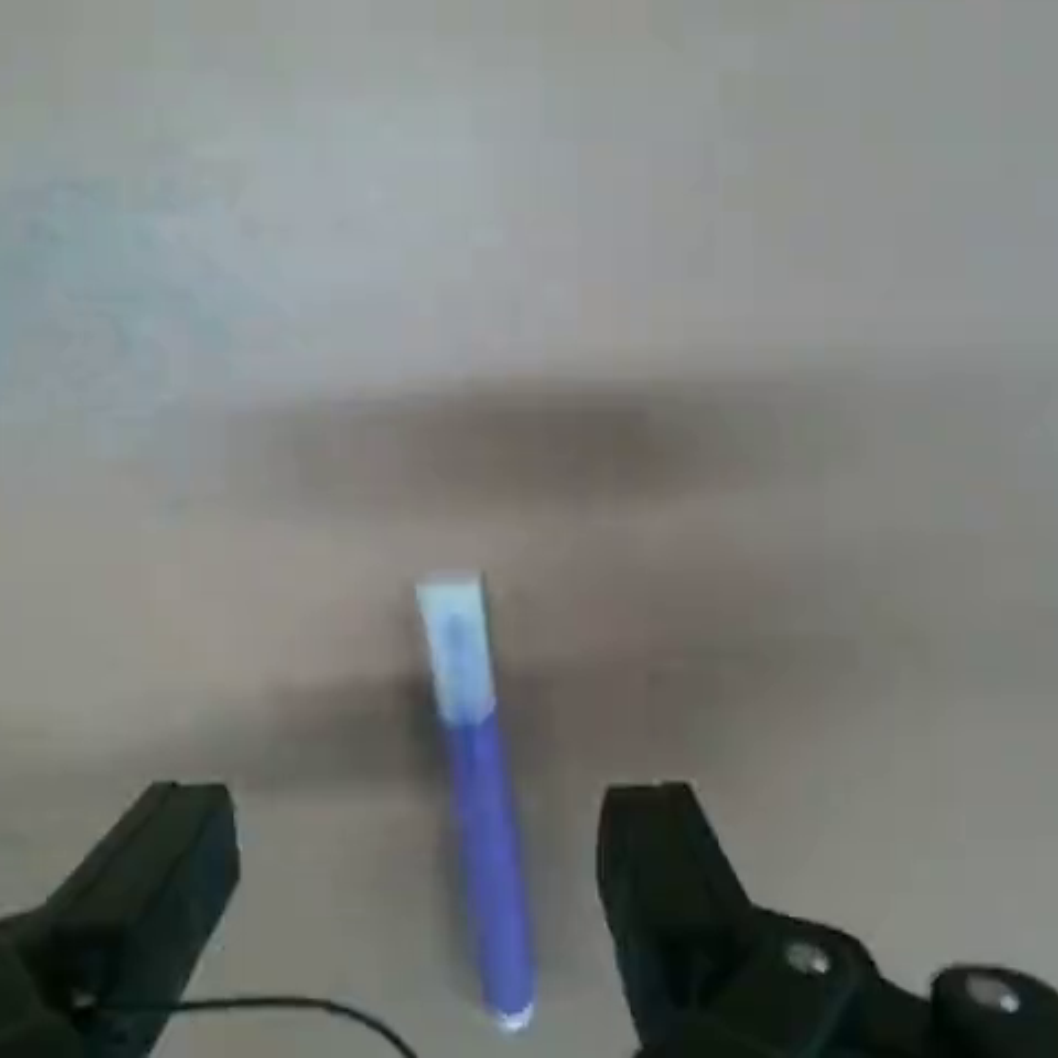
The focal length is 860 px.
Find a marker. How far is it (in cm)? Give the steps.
Pixel: (492, 838)
Edge pixels: (454, 807), (511, 798)
Size in pixels = √((511 − 454)² + (807 − 798)²) = 58 px
Actual size ≈ 1.6 cm
Distance = focal length × actual size / size in pixels = 860 × 1.6 / 58 = 23.7 cm
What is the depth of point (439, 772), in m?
0.24
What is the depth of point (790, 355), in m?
0.21
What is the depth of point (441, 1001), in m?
0.26
